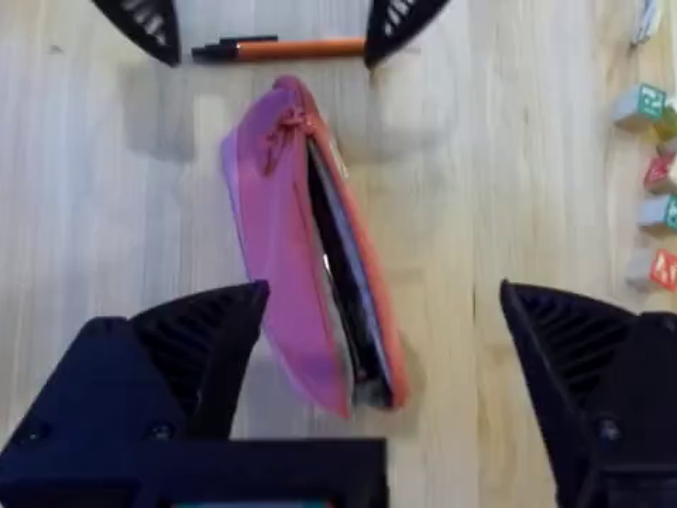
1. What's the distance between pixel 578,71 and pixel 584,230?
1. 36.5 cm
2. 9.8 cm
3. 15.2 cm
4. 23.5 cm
3. 15.2 cm
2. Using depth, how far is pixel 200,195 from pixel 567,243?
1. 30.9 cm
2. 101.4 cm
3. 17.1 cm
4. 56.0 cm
1. 30.9 cm
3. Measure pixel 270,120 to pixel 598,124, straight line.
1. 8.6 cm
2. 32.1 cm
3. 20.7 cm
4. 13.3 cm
2. 32.1 cm
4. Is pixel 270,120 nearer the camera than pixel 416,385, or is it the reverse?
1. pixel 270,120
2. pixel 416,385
1. pixel 270,120
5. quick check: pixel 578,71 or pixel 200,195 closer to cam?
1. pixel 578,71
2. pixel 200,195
2. pixel 200,195
